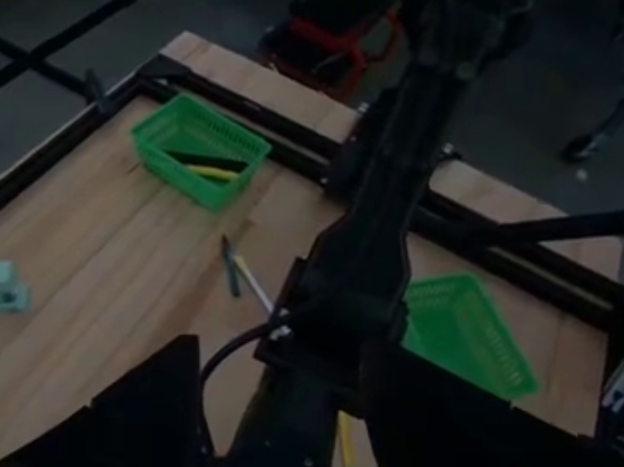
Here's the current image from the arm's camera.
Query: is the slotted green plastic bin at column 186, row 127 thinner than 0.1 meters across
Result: No.
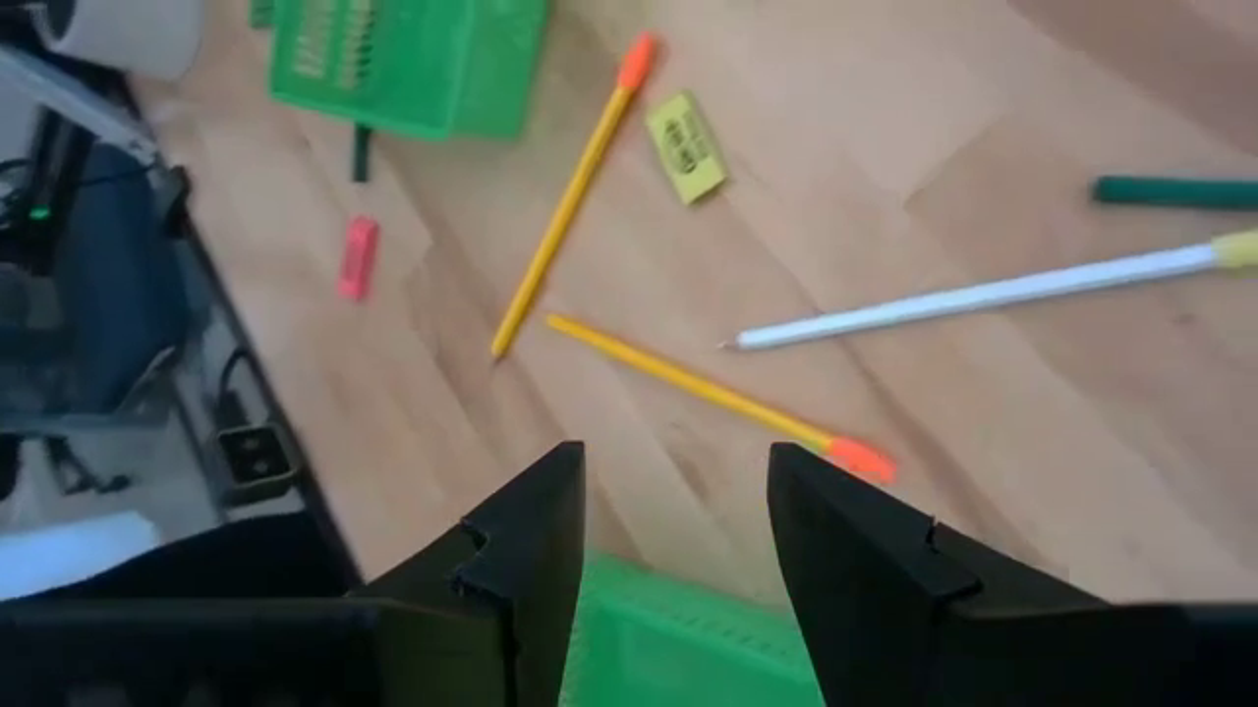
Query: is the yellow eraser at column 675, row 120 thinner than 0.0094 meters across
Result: No.
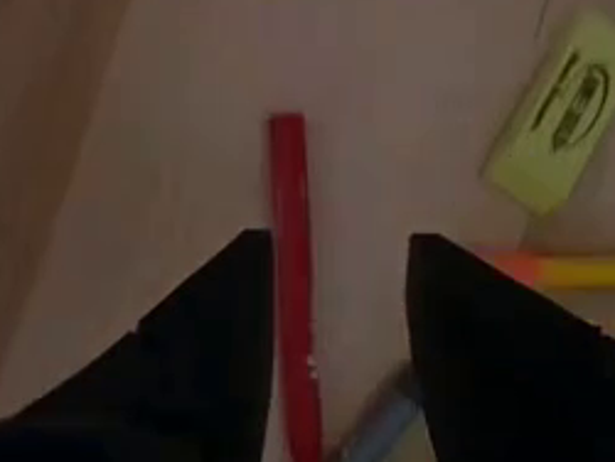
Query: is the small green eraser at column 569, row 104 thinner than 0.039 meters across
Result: Yes.
